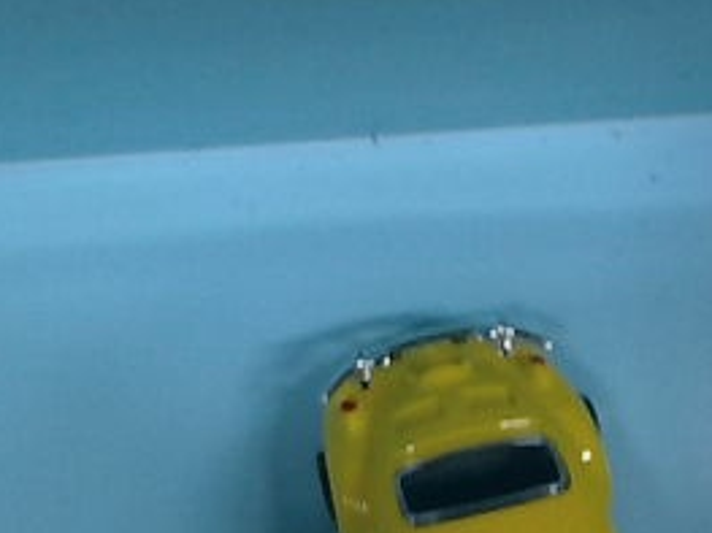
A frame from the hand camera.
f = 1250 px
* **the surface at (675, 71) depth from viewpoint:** 19 cm.
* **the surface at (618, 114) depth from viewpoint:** 22 cm.
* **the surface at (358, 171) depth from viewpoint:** 23 cm.
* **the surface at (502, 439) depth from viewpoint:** 20 cm.
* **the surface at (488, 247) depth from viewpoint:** 23 cm.
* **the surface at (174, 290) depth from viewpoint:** 22 cm.
